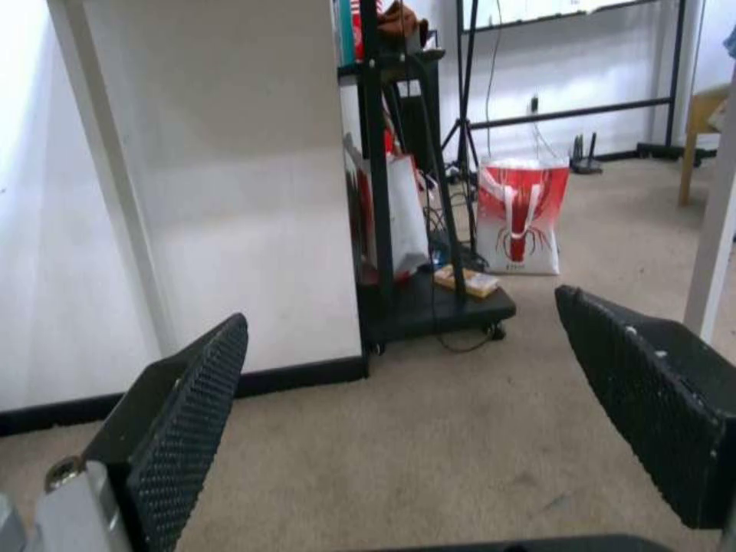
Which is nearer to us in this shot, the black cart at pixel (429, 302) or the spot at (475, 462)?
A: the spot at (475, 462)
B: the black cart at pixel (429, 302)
A
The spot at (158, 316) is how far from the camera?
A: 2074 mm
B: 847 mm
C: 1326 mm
B
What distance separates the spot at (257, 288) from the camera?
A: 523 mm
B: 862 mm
B
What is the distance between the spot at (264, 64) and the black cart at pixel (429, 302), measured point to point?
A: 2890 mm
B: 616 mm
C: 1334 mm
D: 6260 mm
B
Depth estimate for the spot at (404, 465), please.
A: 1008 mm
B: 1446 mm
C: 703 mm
C
